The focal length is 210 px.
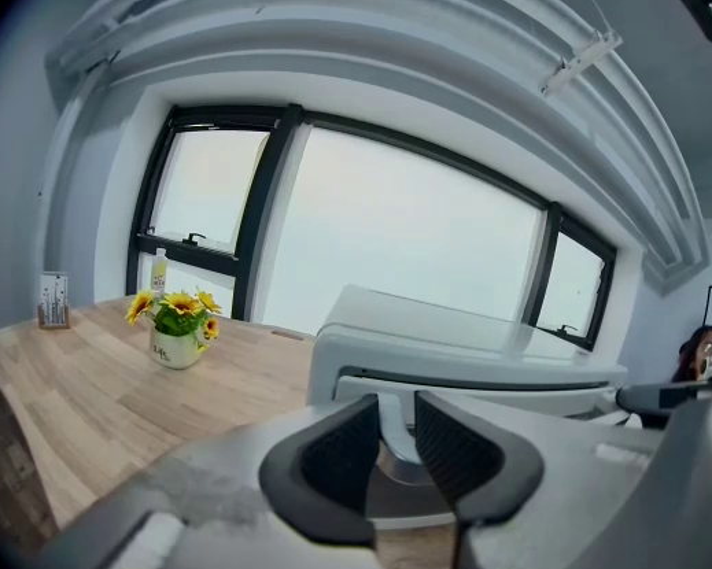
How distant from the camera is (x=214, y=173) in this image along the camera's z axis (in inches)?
39.85

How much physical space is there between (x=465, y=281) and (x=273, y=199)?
3.716 ft

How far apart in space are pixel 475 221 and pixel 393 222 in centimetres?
48.0

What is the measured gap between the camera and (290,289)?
1.101 metres

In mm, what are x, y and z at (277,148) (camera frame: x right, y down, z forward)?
(-410, -676, 924)

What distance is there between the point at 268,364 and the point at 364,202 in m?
0.856

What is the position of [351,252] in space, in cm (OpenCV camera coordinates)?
(-2.3, -16.3, 106.2)

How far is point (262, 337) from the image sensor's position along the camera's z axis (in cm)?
66.6

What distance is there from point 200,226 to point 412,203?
1.195 m

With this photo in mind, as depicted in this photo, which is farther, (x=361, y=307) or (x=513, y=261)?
(x=513, y=261)

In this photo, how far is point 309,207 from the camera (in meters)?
1.044

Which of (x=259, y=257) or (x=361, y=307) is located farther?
(x=259, y=257)

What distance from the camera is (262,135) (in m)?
0.966

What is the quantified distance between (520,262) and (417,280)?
0.699 m

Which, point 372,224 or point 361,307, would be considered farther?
point 372,224

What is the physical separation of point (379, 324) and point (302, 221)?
1007 mm

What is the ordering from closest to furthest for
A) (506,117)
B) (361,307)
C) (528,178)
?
(361,307) < (506,117) < (528,178)

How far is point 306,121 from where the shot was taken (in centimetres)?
95.1

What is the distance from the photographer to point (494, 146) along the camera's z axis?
73.6 cm

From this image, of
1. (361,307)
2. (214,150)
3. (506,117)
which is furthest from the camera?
(214,150)

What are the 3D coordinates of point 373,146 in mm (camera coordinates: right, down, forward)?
(75, -742, 984)

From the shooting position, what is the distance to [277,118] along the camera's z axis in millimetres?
918

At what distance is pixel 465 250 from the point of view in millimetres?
1040
